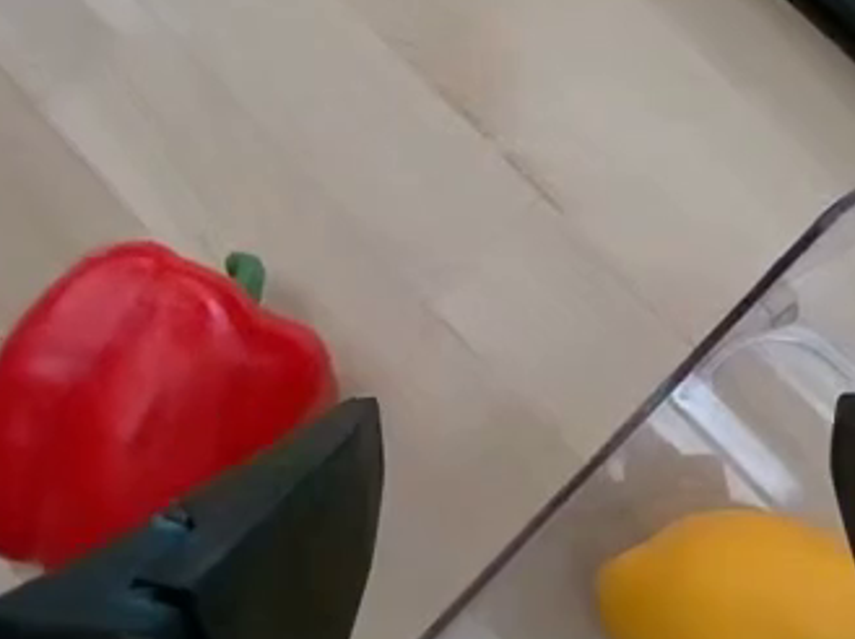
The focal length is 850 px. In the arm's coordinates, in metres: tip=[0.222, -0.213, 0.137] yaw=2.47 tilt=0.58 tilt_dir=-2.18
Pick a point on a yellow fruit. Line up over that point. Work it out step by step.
Yellow fruit: at (757, 632)
Spot straight below the gripper: (575, 479)
Error right in the image ≈ 0.038 m
Error up in the image ≈ -0.034 m
Image right, in the arm's axes = (cos(yaw), sin(yaw)) = (cos(2.47), sin(2.47)) = (-0.783, 0.622)
Image up, in the arm's axes = (-sin(yaw), cos(yaw)) = (-0.622, -0.783)
Move = error right × image right + error up × image up = 0.038 × (-0.783, 0.622) + (-0.034) × (-0.622, -0.783) = (-0.009, 0.050) m
Goal = tip + move = (0.222, -0.213) + (-0.009, 0.050) = (0.213, -0.163) m
Distance to move = √((-0.009)² + 0.050²) = 0.051 m
Already lined up (within 0.02 m)? 0.051 ≥ 0.02, so no
